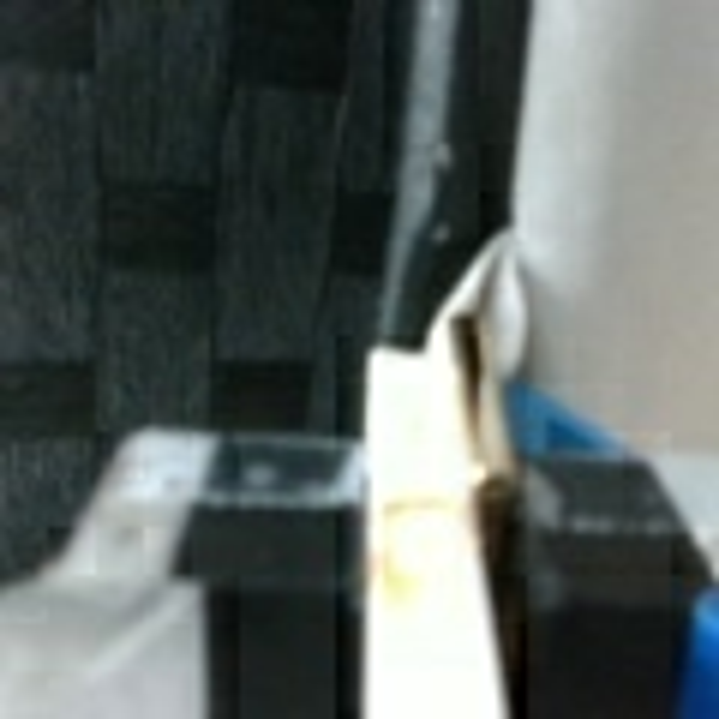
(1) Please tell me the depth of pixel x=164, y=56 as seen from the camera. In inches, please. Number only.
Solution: 10.4
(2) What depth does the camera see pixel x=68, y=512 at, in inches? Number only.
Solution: 12.7
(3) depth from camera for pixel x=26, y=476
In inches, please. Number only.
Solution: 12.3
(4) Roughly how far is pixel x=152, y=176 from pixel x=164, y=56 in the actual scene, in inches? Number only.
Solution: 1.4
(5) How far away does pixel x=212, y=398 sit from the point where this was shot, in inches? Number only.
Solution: 12.5
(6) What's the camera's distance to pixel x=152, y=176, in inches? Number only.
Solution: 10.9
